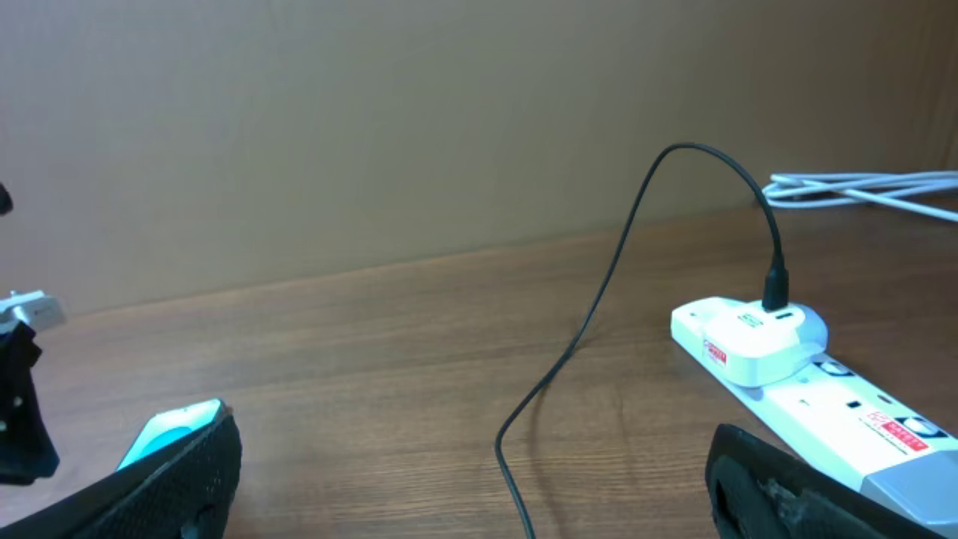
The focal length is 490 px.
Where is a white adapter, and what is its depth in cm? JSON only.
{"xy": [759, 343], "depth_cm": 29.1}
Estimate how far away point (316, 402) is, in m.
0.410
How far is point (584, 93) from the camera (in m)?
0.550
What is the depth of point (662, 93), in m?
0.547
